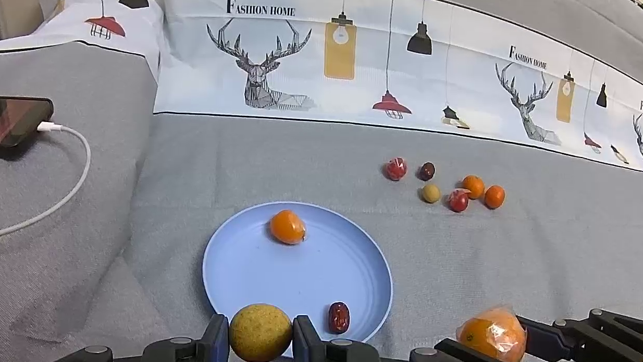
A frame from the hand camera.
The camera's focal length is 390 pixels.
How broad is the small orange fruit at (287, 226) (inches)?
1.6 inches or so.
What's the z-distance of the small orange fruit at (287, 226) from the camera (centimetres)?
About 43.2 centimetres.
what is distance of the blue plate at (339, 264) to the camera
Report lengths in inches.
17.1 inches from the camera.
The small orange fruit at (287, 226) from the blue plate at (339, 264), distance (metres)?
It's about 0.073 metres.
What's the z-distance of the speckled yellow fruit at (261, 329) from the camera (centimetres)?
13.4 centimetres or so.
